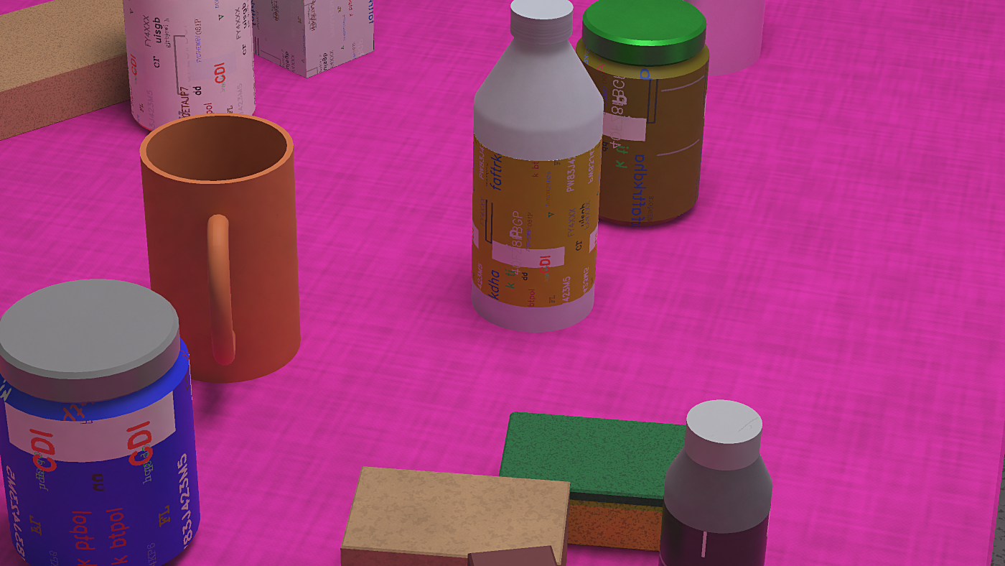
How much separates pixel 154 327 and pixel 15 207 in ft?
1.088

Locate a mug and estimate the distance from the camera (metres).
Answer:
[225,240], 0.941 metres

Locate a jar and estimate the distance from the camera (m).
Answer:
(647, 105), 1.099 m

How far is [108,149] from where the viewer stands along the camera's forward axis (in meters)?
1.209

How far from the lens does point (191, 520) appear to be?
888mm

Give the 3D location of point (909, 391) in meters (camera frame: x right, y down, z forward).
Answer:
(0.199, 0.053, 1.011)

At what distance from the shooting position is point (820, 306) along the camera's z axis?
1.077 meters

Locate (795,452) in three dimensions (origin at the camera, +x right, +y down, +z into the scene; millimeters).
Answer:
(137, 79, 966)

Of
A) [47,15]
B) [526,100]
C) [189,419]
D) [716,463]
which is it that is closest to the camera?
[716,463]

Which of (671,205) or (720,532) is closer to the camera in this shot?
(720,532)

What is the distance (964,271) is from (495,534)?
382 millimetres

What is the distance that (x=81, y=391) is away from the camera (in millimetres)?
821

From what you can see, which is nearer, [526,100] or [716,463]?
[716,463]

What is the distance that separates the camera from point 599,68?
1099 mm

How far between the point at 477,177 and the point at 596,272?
0.108 meters

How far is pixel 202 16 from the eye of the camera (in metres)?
1.178

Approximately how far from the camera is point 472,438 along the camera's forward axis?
970 mm

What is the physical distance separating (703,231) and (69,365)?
43.0 centimetres

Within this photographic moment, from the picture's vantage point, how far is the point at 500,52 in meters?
1.332
